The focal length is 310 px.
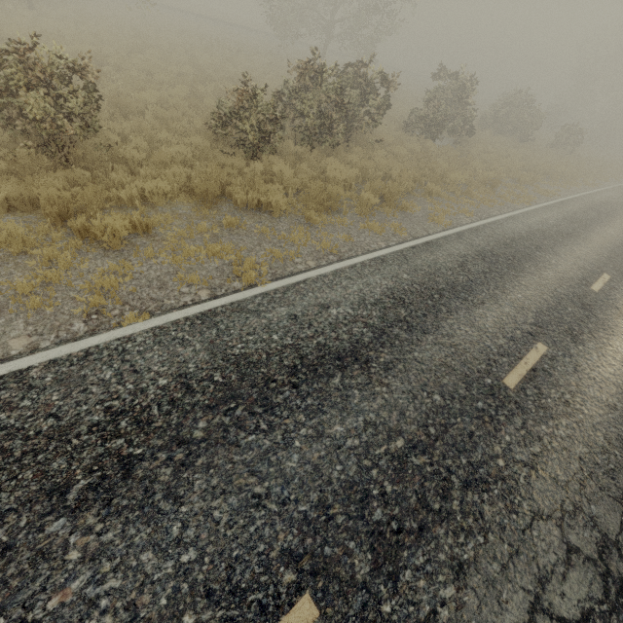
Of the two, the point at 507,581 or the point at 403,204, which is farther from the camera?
the point at 403,204

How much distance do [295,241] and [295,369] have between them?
141 inches

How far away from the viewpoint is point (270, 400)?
381 centimetres

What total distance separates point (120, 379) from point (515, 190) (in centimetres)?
1806

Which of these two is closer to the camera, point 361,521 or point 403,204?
point 361,521

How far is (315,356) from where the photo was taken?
4.49 metres

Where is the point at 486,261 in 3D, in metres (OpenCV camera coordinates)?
(4.55, -1.31, 8.12)

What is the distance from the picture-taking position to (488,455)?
156 inches

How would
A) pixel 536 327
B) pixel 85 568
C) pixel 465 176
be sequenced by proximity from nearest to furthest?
pixel 85 568, pixel 536 327, pixel 465 176

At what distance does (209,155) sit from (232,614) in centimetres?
939

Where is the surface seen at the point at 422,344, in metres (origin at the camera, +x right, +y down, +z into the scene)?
(1.86, 0.54, 5.19)

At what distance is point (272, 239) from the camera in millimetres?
6871

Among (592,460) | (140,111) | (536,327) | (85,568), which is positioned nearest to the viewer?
(85,568)

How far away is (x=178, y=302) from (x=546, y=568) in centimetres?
556

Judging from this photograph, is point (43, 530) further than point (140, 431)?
No

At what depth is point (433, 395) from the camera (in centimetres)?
445

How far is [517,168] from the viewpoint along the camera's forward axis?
18.1m

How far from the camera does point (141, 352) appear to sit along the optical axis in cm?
394

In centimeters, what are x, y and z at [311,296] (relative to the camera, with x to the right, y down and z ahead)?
(1, -27, 551)

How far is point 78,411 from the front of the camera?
3252mm

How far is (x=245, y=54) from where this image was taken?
77.9 ft
